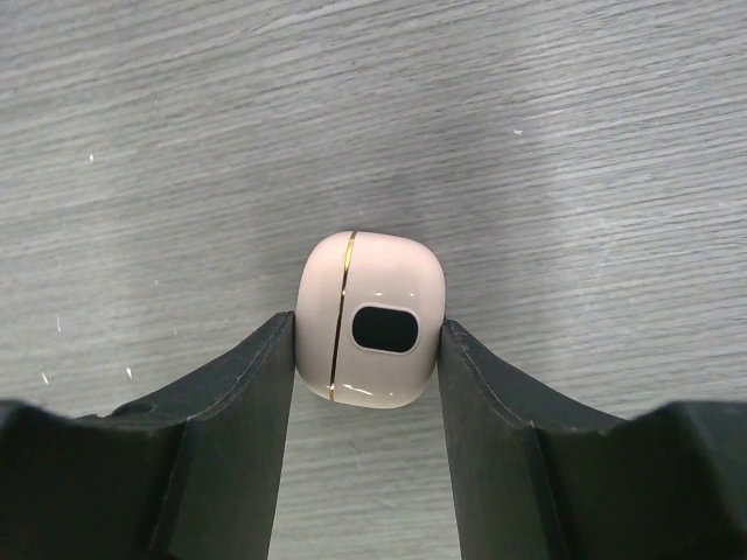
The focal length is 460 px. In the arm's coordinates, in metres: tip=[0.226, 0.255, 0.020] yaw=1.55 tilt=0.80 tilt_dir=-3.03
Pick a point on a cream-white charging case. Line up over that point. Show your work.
Cream-white charging case: at (371, 292)
Where the gripper would land: (366, 334)
Gap right in the picture: about 0.004 m
Gap up in the picture: about 0.016 m
Picture right, in the arm's axes = (cos(yaw), sin(yaw)) = (cos(1.55), sin(1.55)) = (0.021, 1.000)
Picture up, in the arm's axes = (-sin(yaw), cos(yaw)) = (-1.000, 0.021)
Move = gap right * picture right + gap up * picture up = 0.004 * (0.021, 1.000) + 0.016 * (-1.000, 0.021) = (-0.016, 0.004) m
Goal = tip + move = (0.226, 0.255) + (-0.016, 0.004) = (0.210, 0.259) m
Length of the move = sqrt((-0.016)^2 + 0.004^2) = 0.016 m
Lined up before moving (within 0.02 m)? 0.016 < 0.02, so yes
